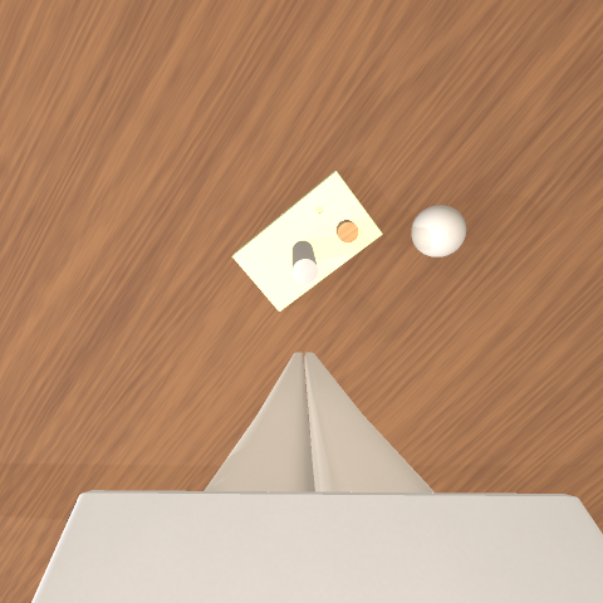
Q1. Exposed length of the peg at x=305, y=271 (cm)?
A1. approximately 5 cm

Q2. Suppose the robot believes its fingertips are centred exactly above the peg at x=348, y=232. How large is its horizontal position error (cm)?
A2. approximately 4 cm

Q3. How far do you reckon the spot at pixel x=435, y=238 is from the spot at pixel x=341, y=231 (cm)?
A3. approximately 5 cm

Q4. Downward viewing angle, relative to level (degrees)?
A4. approximately 71 degrees

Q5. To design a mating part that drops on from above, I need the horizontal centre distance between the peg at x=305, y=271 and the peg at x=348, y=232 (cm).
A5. approximately 3 cm

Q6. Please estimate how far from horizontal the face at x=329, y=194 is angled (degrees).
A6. approximately 0 degrees

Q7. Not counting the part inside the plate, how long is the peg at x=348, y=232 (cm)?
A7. approximately 1 cm

